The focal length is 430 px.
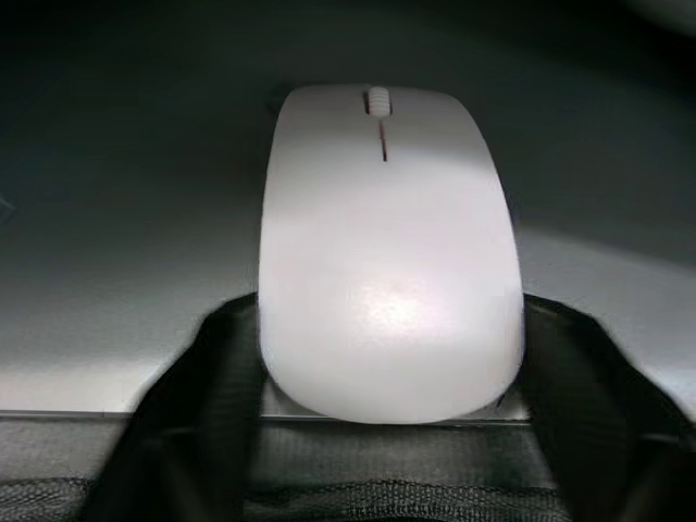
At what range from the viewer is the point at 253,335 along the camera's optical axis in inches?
2.85

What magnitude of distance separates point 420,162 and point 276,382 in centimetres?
5.1

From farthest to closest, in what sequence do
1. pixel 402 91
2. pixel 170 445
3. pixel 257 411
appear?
pixel 402 91
pixel 257 411
pixel 170 445

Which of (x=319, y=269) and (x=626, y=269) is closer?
(x=319, y=269)

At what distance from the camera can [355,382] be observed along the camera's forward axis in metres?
0.07

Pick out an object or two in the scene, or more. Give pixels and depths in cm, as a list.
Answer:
- mouse (389, 255): 7.5 cm

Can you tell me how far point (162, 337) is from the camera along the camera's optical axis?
0.09m

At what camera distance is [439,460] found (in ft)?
0.26

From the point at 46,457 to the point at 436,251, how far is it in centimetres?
8.1

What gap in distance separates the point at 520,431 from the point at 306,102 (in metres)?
0.09

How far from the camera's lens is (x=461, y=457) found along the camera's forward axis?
0.08m

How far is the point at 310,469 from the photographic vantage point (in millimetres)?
79

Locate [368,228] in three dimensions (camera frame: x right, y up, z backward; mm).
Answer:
(4, 6, -77)

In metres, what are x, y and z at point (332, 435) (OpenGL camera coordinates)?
(-0.003, -0.034, -0.084)

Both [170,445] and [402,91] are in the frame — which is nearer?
[170,445]

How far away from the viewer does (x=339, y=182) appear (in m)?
0.08

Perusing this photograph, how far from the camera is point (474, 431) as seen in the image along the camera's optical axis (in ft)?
0.28

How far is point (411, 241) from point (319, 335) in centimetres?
2.3
